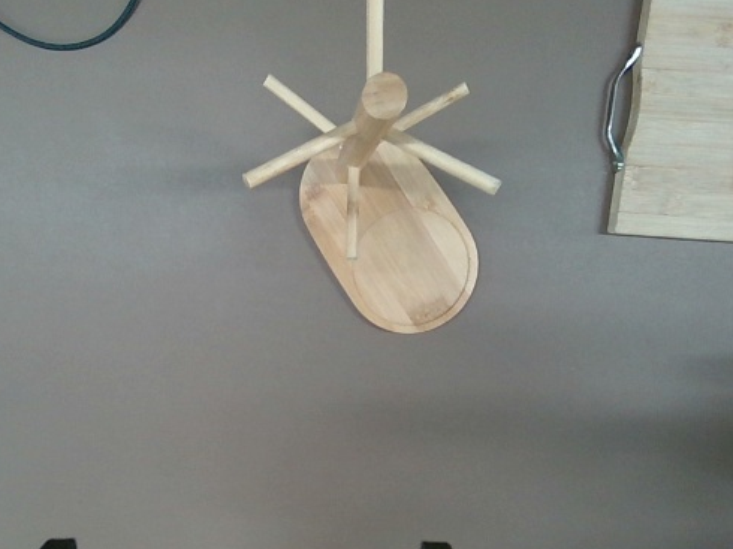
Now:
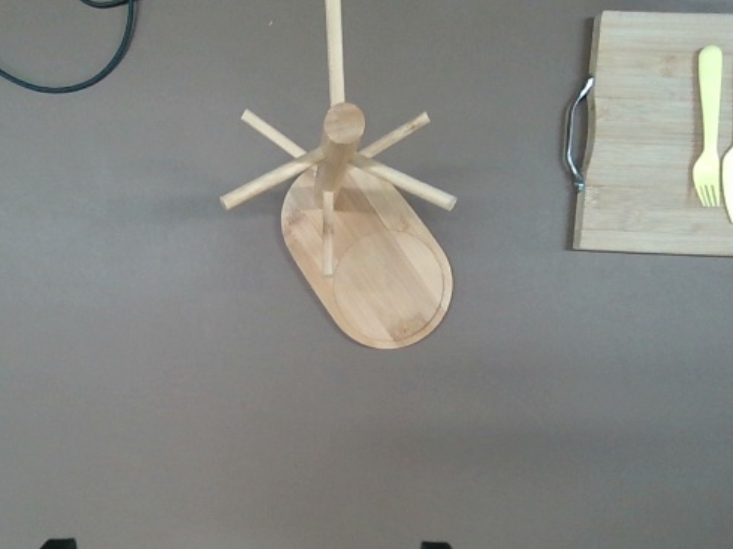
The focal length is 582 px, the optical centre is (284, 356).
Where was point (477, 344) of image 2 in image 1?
[501, 331]
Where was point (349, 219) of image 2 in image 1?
[371, 195]
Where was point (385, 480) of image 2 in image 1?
[399, 469]
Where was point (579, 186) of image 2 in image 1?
[618, 165]
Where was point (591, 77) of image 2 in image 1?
[639, 45]
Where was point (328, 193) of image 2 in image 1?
[354, 169]
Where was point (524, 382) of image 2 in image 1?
[548, 371]
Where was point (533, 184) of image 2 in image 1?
[568, 162]
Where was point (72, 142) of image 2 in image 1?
[78, 105]
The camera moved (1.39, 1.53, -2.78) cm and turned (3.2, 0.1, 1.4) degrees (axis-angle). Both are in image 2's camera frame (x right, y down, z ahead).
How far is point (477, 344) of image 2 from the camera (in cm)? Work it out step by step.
Match in image 1: (501, 331)
Lens distortion: small
With the camera's turn undone = (501, 331) rotated by (-3.2, -0.1, -1.4) degrees = (499, 358)
Parallax in x = 499 - 477 = 22 px
Pixels from centre = 499 - 284 = 215 px
Depth = (focal length * move right - pixels from centre * move ahead) / parallax = (582 * 1.39 - 215 * (-2.78)) / 22 = (808.98 - (-597.7)) / 22 = 1406.68 / 22 = 63.9 cm
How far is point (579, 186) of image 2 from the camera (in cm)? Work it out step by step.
Match in image 1: (618, 165)
Lens distortion: small
With the camera's turn undone = (618, 165) rotated by (-3.2, -0.1, -1.4) degrees = (607, 193)
Parallax in x = 607 - 579 = 28 px
Pixels from centre = 607 - 284 = 323 px
Depth = (focal length * move right - pixels from centre * move ahead) / parallax = (582 * 1.39 - 323 * (-2.78)) / 28 = (808.98 - (-897.94)) / 28 = 1706.92 / 28 = 61.0 cm
